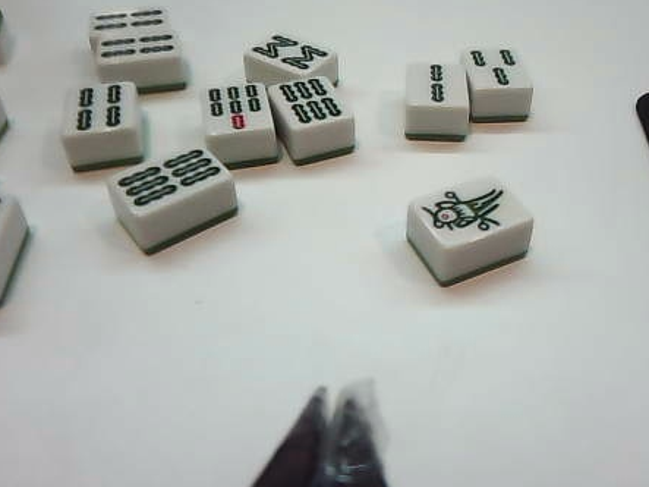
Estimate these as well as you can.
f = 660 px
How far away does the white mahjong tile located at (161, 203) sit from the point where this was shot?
27.5 centimeters
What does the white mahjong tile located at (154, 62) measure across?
4.6 centimeters
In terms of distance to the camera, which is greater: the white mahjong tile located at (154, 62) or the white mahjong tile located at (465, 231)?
the white mahjong tile located at (154, 62)
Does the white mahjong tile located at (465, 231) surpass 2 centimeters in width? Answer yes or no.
yes
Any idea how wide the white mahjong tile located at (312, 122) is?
3.6 centimeters
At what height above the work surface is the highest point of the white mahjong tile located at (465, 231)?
2.2 centimeters
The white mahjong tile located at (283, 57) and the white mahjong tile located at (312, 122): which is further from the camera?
the white mahjong tile located at (283, 57)
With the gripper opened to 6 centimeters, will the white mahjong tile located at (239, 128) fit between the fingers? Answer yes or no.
yes
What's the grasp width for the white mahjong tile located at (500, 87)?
3.4 centimeters
